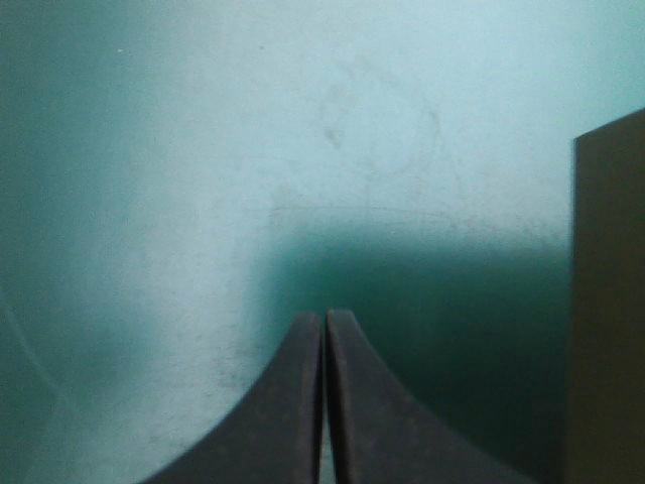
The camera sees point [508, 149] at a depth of 40.0 cm.
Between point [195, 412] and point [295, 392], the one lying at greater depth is point [195, 412].
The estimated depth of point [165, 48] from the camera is 29.4 cm.
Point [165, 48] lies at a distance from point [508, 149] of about 26.7 cm.
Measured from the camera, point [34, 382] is 24.0 cm away.
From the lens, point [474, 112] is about 39.2 cm away.
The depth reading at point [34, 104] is 26.0 cm.
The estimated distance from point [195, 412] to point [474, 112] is 29.2 cm.
